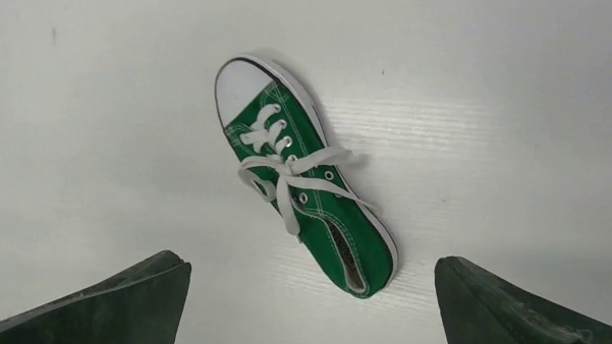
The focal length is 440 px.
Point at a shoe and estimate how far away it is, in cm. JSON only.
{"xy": [265, 104], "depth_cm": 39.5}
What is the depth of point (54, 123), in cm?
55.9
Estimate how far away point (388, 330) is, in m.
0.411
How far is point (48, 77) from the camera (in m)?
0.556
